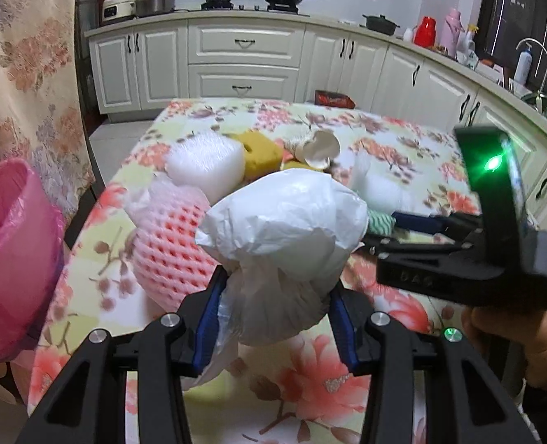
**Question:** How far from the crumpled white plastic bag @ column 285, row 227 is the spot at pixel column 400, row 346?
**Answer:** Close to 5.6 cm.

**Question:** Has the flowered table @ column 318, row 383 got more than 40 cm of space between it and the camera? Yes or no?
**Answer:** No.

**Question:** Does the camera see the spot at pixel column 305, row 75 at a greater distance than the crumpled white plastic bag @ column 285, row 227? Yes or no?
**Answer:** Yes.

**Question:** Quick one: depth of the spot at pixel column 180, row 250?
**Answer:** Depth: 15.5 cm.

